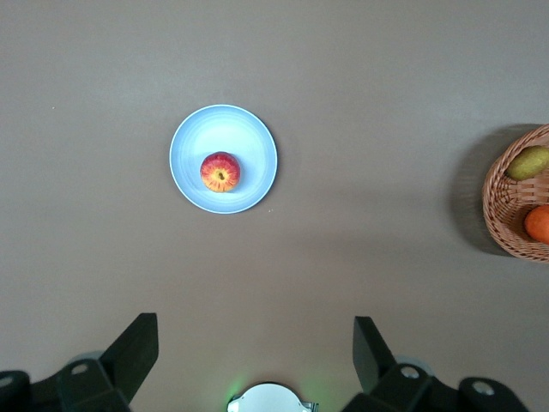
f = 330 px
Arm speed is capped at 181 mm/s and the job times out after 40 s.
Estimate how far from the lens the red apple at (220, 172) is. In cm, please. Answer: 58 centimetres
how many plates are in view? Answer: just one
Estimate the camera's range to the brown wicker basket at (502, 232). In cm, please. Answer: 59 centimetres
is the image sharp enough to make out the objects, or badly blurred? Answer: sharp enough, objects are clear
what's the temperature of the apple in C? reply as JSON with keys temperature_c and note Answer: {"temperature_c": null, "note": "can't tell temperature from a photo"}
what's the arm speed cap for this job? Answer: 181 mm/s
